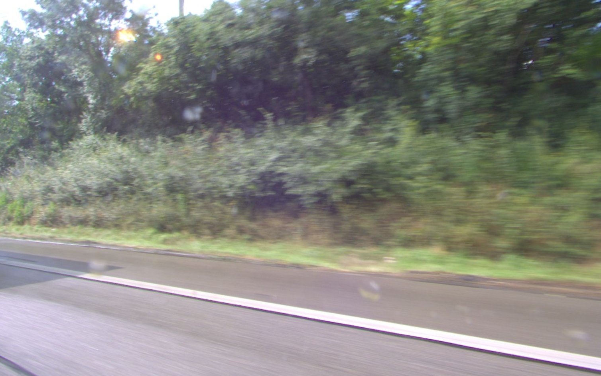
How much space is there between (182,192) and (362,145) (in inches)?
298

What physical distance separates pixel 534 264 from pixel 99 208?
58.0 feet

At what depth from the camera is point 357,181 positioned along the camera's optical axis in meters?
11.9

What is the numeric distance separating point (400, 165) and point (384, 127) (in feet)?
6.50

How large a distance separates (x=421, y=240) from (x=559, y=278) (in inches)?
145

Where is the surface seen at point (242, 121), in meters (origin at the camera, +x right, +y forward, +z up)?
(-2.89, 19.49, 3.18)

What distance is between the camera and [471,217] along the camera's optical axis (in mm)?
10234

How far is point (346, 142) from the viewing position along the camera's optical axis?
12.7 meters

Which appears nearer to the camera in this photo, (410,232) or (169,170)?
(410,232)

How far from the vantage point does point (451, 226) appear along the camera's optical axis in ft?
33.6

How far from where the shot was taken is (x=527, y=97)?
1357 cm

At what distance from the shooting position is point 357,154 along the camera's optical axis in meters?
11.6

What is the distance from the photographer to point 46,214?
66.1 feet

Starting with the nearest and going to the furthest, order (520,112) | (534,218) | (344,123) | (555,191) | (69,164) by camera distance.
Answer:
(534,218) → (555,191) → (520,112) → (344,123) → (69,164)

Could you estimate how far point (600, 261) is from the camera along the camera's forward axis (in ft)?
28.1

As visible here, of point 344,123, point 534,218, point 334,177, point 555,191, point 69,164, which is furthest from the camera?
point 69,164

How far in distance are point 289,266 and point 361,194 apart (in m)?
3.81

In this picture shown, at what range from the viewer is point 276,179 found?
46.4 feet

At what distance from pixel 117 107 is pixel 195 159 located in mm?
10952

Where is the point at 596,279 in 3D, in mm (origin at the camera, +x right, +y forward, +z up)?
(5923, 8037, -1767)

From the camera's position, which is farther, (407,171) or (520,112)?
(520,112)

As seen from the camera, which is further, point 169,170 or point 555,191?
point 169,170

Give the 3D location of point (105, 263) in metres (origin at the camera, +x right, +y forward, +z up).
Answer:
(-4.66, 9.15, -1.73)
